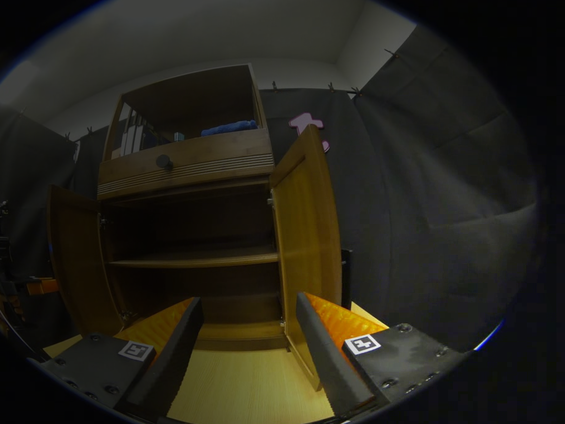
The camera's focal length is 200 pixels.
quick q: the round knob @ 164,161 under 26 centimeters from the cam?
No.
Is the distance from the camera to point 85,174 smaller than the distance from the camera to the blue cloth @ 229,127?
No.
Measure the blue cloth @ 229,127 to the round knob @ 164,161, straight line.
23.6 centimeters.
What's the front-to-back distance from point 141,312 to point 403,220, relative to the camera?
39.3 centimeters.
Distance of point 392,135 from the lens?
93.4 centimeters.
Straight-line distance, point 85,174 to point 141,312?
106.5 centimeters.
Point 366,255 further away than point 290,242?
Yes.
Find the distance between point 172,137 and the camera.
87.3 centimeters.
